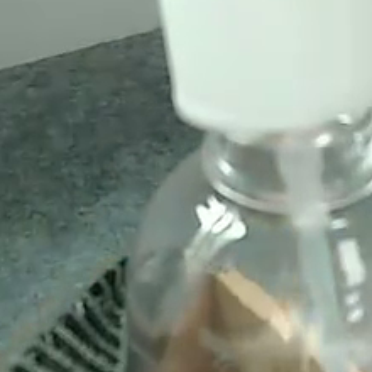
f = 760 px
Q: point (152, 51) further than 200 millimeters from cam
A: yes
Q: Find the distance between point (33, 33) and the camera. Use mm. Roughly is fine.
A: ~332 millimeters
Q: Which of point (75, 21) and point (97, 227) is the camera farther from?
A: point (75, 21)
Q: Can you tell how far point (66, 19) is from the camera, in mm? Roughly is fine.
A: ~333 millimeters
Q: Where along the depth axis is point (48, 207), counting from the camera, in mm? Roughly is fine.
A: ~268 millimeters
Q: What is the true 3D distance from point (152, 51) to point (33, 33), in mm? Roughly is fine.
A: ~51 millimeters
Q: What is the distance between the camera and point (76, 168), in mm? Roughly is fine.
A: ~281 millimeters
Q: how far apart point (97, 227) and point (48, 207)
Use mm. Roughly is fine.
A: ~21 millimeters
